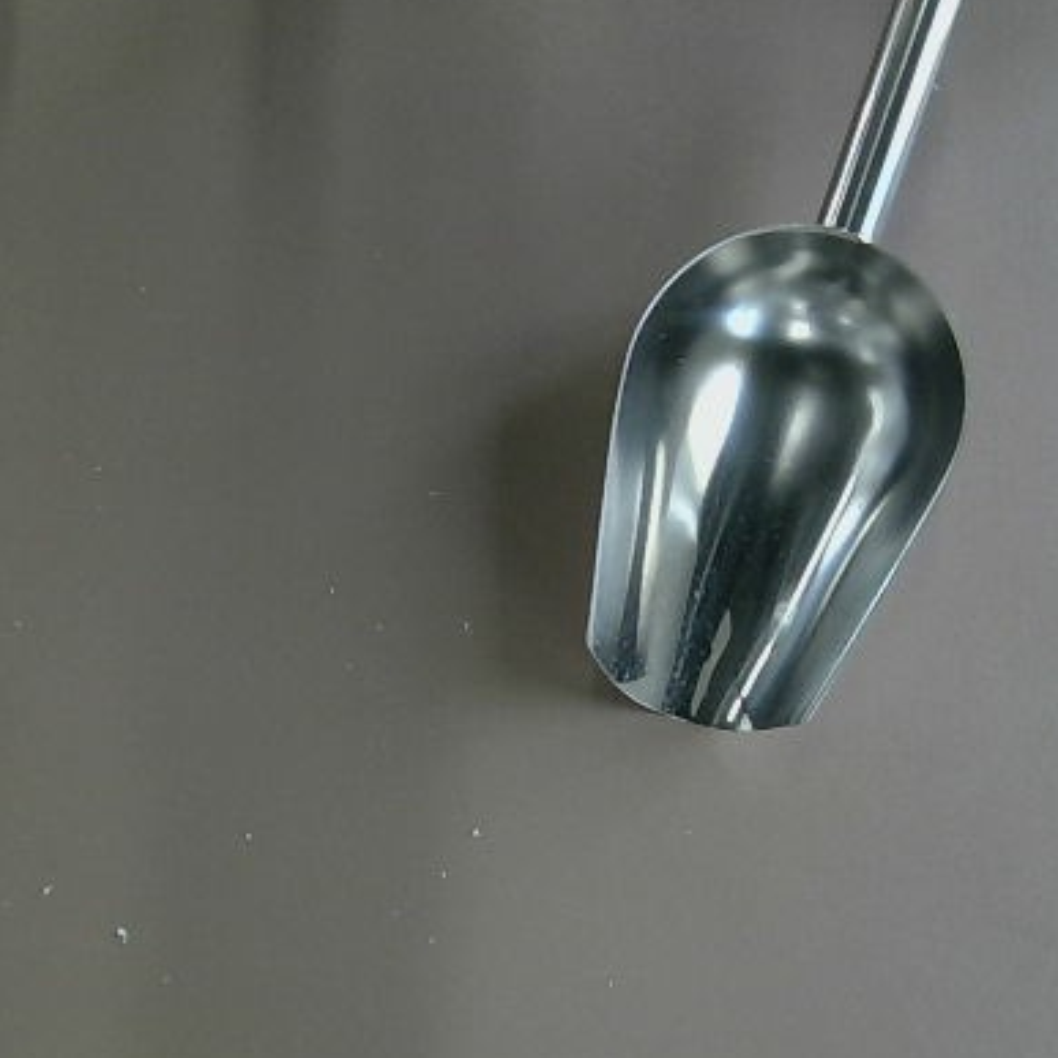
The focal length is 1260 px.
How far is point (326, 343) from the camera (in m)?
0.396
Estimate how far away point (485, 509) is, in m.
0.392
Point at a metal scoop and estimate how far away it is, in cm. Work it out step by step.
Pixel: (788, 400)
Endpoints: (654, 298), (959, 352)
Size in the image = √((959 - 654)² + (352 - 298)²) = 310 px
Physical size ≈ 8.5 cm
Depth = focal length × physical size / size in the image = 1260 × 8.5 / 310 = 34.5 cm
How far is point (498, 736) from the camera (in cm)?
38.8
